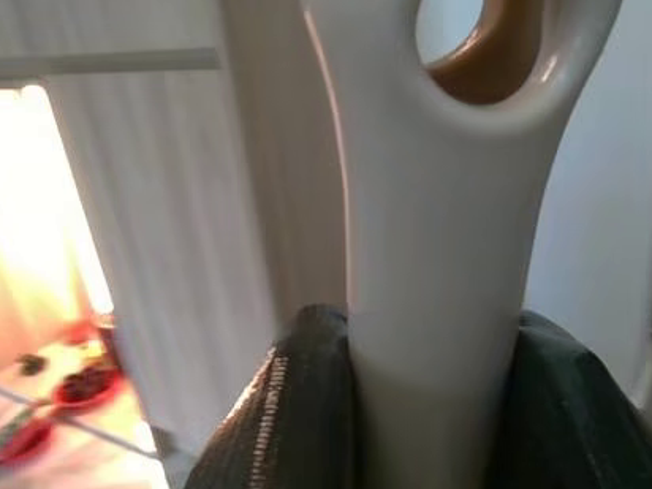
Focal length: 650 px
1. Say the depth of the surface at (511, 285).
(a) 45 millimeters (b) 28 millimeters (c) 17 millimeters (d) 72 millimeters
d
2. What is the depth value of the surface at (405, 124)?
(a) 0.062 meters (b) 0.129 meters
a
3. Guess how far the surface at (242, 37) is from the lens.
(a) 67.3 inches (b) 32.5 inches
b
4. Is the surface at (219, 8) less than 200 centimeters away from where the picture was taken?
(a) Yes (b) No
a
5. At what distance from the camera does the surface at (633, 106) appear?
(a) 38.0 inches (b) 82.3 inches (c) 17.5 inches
a
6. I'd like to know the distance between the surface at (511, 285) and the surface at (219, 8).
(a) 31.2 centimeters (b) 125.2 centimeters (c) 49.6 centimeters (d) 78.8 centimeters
d
